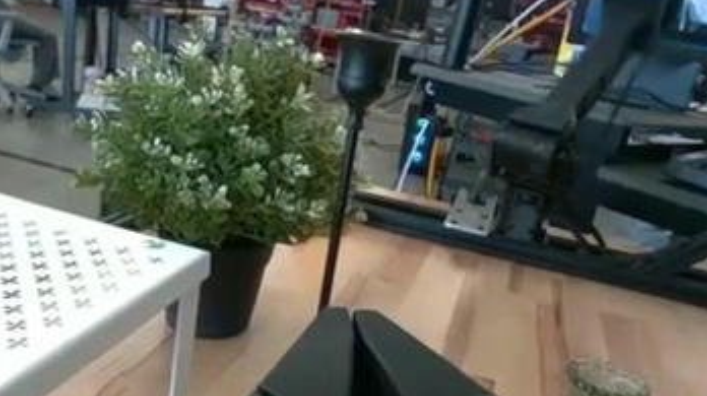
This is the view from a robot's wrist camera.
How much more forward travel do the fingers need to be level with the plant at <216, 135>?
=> about 31.0 cm
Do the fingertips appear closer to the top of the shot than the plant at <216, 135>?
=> no
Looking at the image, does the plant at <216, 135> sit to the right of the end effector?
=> no
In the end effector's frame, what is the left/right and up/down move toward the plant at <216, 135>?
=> 5.9 cm to the left / 3.4 cm down
